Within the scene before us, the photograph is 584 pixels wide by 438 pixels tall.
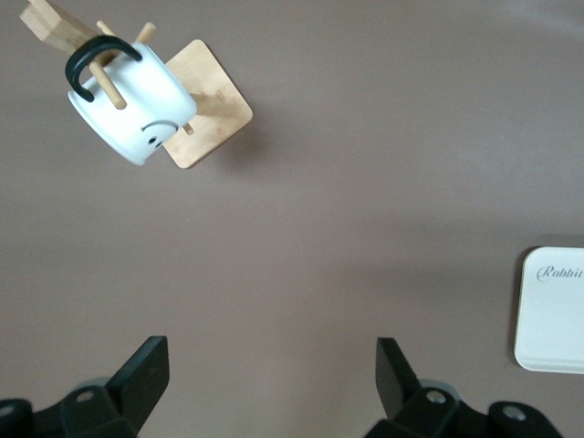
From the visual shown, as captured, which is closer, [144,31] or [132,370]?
[132,370]

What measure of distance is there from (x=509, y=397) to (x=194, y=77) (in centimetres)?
79.7

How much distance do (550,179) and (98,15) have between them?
82.4 cm

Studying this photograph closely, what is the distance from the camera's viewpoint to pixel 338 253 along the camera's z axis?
62.8cm

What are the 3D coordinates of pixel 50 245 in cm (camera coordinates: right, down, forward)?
(-46.1, 4.2, 66.2)

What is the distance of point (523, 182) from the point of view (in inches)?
23.34

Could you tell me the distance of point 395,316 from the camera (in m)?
0.63

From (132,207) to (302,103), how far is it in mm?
358

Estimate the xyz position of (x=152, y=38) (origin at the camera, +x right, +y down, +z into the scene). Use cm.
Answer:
(-24.6, -31.8, 60.6)

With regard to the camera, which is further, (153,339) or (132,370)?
(153,339)

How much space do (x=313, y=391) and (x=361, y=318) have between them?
17.1 centimetres

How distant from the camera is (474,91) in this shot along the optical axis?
0.58 metres

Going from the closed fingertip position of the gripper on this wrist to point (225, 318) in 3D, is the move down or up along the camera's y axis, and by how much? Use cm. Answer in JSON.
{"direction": "down", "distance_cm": 11.4}

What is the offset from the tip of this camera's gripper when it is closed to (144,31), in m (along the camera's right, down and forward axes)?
(-0.152, -0.269, 0.214)

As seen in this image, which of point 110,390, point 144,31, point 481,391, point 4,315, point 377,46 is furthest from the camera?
point 4,315

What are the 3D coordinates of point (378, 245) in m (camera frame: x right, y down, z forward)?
(0.146, 0.039, 0.621)

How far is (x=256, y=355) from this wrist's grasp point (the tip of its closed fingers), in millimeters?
532

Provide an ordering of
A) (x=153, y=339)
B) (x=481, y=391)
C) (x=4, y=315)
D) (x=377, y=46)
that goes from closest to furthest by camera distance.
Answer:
(x=153, y=339) → (x=377, y=46) → (x=481, y=391) → (x=4, y=315)

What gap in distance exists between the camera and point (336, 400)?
66.0cm

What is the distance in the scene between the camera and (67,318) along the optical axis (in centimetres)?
67.7

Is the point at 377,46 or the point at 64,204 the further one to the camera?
the point at 64,204

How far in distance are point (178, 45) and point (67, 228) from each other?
39.1cm

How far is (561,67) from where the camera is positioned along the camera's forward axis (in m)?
0.57

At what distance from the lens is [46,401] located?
2.295ft

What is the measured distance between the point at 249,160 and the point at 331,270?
24.3 cm

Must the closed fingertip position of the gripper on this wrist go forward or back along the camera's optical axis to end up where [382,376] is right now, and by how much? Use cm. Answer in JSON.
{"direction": "back", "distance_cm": 2.3}

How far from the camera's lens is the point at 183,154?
617 millimetres
